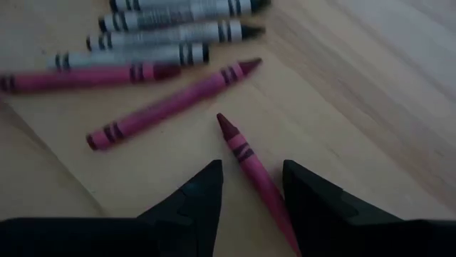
the magenta crayon at (146, 117) length - 85 millimeters
the purple-magenta crayon at (94, 77) depth from viewpoint - 104 millimeters
the grey crayon at (182, 54) depth value - 105 millimeters
